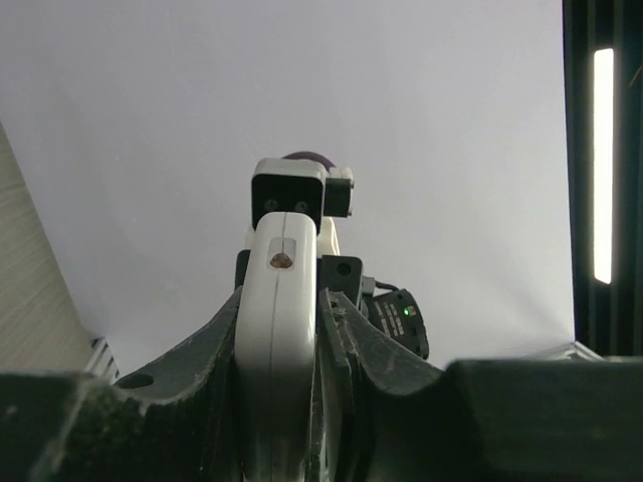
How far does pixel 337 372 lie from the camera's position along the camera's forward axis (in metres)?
0.089

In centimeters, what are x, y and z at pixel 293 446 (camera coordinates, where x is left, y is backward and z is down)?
(0.6, -9.9, 4.7)

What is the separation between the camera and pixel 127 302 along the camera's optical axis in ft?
2.463

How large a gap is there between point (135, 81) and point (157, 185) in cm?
16.3

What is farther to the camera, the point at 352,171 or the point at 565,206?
the point at 565,206

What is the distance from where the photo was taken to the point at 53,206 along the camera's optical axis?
67.5 cm

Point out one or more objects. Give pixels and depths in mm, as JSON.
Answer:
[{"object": "remote", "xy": [276, 321], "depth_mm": 94}]

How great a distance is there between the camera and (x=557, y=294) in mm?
919

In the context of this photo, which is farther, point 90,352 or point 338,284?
point 90,352

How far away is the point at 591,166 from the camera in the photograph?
2392 millimetres

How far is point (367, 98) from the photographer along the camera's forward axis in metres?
0.735

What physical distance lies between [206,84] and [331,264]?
55.1cm

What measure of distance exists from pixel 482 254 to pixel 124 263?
666 mm

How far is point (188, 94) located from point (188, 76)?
0.089 ft

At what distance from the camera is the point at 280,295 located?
99mm

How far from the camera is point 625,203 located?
220.3 centimetres

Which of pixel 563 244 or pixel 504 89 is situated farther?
pixel 563 244

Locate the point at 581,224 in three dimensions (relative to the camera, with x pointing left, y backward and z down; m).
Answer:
(-1.498, -2.568, -0.096)
